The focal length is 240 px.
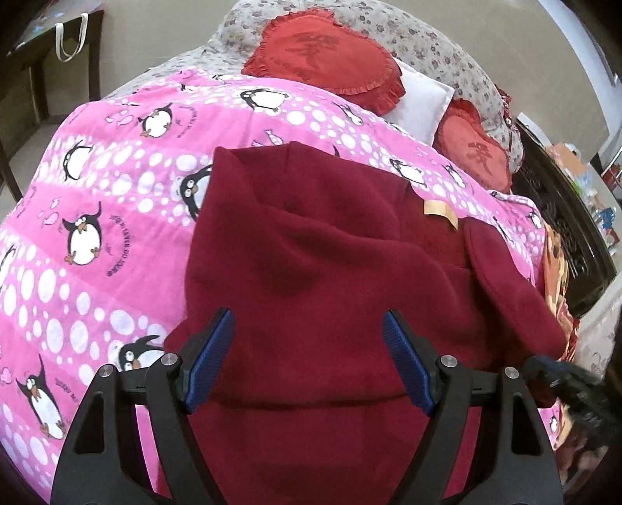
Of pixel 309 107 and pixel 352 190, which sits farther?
pixel 309 107

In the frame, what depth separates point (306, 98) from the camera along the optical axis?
0.797ft

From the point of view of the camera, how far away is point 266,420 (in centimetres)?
12.2

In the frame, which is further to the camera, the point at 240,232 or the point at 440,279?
the point at 440,279

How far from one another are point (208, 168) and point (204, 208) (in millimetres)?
52

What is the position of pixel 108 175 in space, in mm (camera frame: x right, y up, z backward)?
(-179, 70, -151)

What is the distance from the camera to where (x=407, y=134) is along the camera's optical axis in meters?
0.334

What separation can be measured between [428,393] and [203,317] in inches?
4.87

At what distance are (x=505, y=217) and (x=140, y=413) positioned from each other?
1.851 ft

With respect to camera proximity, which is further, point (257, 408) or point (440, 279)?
point (440, 279)

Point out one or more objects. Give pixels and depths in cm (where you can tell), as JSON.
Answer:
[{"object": "white pillow", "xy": [424, 101], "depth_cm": 54.1}, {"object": "pink penguin-print blanket", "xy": [97, 187]}, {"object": "floral cover", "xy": [428, 39]}]

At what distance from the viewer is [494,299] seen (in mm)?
180

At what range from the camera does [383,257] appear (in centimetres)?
17.7

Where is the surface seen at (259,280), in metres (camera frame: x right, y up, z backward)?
(-0.032, -0.017, -0.154)

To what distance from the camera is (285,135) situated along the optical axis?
20.8 centimetres

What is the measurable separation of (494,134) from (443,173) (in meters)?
0.790

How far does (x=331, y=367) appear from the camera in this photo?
150mm

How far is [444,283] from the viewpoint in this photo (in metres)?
0.177
